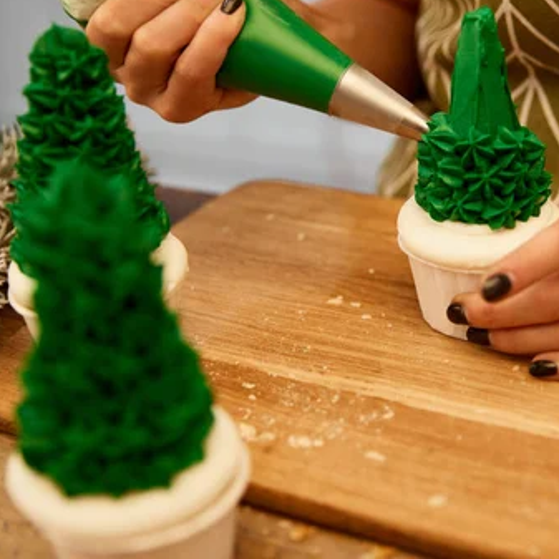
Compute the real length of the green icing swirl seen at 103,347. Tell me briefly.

Judging from the image, the green icing swirl seen at 103,347 is about 118 mm long.

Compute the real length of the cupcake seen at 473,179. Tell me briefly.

Judging from the image, the cupcake seen at 473,179 is about 154 mm long.

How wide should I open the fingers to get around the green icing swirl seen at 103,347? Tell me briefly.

In reality, the green icing swirl seen at 103,347 is 55 mm wide.

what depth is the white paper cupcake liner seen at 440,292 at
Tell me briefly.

The camera is separated from the white paper cupcake liner seen at 440,292 by 666 mm.

